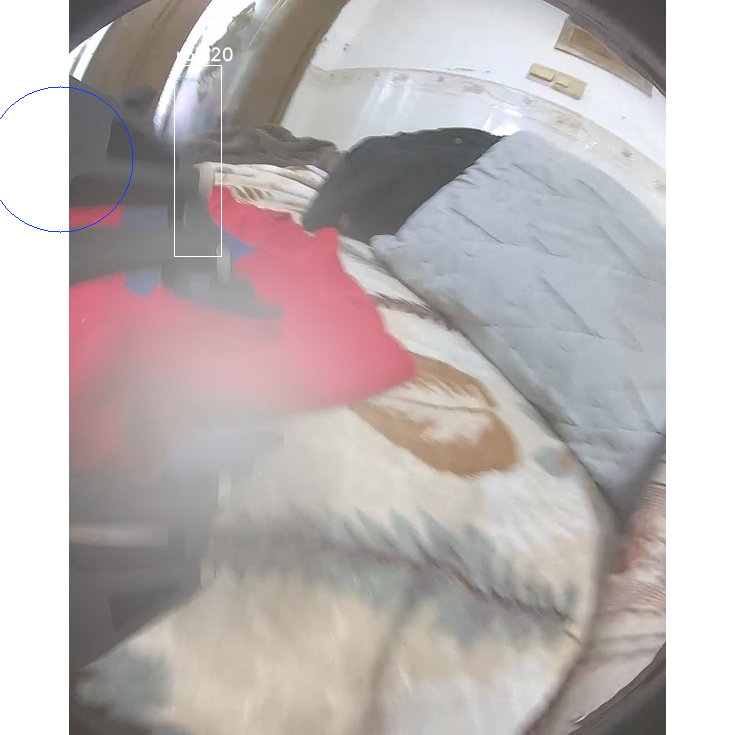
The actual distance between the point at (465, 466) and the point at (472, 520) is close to 3.6 centimetres.
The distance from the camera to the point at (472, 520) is 12.4 centimetres.
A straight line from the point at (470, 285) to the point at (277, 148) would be 67.4 centimetres long.
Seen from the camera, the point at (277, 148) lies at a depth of 56.1 centimetres.
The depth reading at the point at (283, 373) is 13.1 centimetres.
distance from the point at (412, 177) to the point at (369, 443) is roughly 35.2 centimetres
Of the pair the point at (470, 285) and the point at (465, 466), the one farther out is the point at (470, 285).
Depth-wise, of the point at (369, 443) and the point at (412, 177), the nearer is the point at (369, 443).
